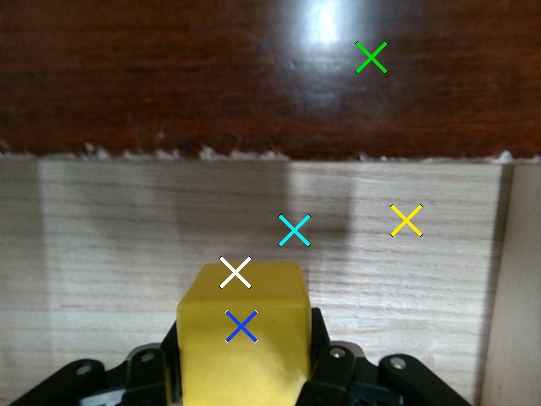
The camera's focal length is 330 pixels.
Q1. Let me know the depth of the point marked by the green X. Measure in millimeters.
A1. ~75 millimeters

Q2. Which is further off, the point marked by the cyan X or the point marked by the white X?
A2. the point marked by the cyan X

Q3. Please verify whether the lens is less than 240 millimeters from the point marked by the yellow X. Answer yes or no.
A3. yes

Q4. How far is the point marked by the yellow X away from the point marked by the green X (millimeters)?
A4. ~114 millimeters

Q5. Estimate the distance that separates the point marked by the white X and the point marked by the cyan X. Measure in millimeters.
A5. ~42 millimeters

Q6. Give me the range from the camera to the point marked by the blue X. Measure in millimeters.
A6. ~114 millimeters

